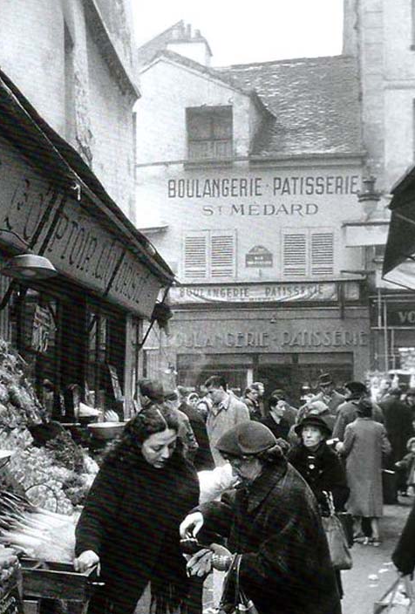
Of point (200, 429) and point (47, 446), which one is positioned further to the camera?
point (200, 429)

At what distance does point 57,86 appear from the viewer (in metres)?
10.3

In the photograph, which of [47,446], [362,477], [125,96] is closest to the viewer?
[47,446]

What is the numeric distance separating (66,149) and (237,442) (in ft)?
14.2

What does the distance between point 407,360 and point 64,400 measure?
1506 centimetres

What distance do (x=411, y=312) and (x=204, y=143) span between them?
330 inches

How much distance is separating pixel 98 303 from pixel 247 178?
1712 cm

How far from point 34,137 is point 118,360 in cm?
770

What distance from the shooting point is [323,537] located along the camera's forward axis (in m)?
4.31

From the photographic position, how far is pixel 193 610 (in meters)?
5.91

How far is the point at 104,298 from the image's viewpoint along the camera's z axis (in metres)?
11.4

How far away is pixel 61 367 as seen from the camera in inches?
391

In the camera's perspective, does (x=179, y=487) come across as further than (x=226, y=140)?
No

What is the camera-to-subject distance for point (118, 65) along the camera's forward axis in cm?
1426

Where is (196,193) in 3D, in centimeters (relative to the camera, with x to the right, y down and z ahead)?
(-34, -357, 2829)

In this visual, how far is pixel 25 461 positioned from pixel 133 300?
7352 mm

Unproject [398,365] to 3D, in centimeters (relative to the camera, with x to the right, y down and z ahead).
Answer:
(556, 171, 2578)

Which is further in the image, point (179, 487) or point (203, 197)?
point (203, 197)

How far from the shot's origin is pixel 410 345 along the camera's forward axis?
2596 cm

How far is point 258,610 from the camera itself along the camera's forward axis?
4283mm

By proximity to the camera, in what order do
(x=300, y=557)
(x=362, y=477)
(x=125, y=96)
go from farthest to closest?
1. (x=125, y=96)
2. (x=362, y=477)
3. (x=300, y=557)

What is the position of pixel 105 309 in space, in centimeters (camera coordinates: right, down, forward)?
(-141, 3, 1238)

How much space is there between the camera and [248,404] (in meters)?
15.5
